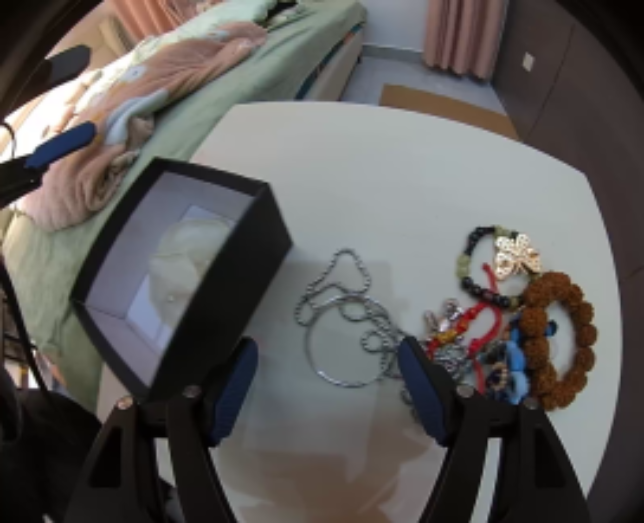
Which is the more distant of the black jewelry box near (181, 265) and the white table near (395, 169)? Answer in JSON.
{"estimate": "white table"}

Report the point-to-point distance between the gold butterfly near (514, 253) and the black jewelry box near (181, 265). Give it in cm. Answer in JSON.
{"estimate_cm": 22.1}

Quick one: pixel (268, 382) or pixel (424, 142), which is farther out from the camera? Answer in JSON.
{"estimate": "pixel (424, 142)"}

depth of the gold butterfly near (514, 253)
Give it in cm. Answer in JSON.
{"estimate_cm": 13.4}

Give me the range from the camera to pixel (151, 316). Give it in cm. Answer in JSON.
{"estimate_cm": 14.8}

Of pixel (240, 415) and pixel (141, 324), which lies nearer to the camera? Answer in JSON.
{"estimate": "pixel (240, 415)"}

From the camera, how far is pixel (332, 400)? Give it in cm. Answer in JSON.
{"estimate_cm": 12.4}

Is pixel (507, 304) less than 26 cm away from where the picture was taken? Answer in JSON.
{"estimate": true}

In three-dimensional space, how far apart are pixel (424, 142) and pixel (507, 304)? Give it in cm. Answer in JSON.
{"estimate_cm": 14.9}

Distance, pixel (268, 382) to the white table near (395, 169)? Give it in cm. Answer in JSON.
{"estimate_cm": 17.2}

